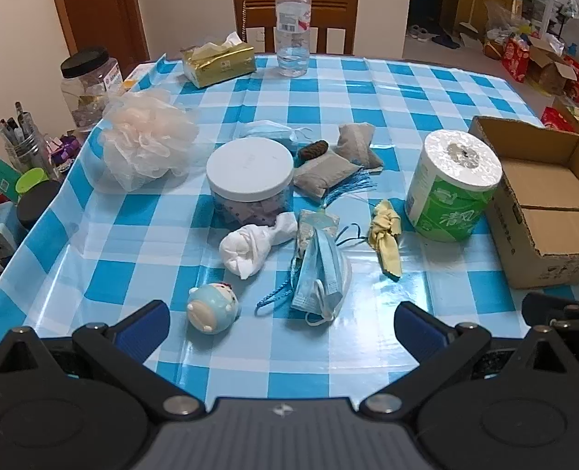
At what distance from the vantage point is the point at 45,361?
65 mm

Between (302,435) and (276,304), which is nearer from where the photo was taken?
(302,435)

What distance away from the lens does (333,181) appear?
432 millimetres

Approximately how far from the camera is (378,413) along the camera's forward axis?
0.192 feet

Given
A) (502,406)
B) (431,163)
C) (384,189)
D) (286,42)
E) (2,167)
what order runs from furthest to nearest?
(2,167) → (286,42) → (384,189) → (431,163) → (502,406)

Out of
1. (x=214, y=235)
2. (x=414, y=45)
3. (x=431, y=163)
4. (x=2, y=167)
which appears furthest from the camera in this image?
(x=414, y=45)

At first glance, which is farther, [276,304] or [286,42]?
[286,42]

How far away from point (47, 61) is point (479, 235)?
63.79 inches

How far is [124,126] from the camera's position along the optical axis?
0.397 metres

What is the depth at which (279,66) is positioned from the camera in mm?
655

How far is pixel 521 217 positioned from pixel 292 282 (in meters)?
0.267

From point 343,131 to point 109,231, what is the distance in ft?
1.161

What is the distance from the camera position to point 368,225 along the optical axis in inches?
16.22

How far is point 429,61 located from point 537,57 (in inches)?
43.92

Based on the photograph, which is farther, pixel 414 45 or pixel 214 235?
pixel 414 45

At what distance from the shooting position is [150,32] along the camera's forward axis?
193.5 cm

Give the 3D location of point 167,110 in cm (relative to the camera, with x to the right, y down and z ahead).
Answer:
(-15.5, -15.8, 40.0)

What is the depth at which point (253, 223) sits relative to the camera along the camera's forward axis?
0.387 m

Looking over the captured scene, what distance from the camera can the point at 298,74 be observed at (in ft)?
2.143

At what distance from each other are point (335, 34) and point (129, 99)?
188.7 centimetres

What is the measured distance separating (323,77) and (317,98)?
0.093 m

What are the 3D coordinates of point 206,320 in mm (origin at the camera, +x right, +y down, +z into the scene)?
(-74, 77, 296)

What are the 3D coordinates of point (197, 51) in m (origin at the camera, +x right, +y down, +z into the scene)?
(-0.184, -0.369, 0.607)
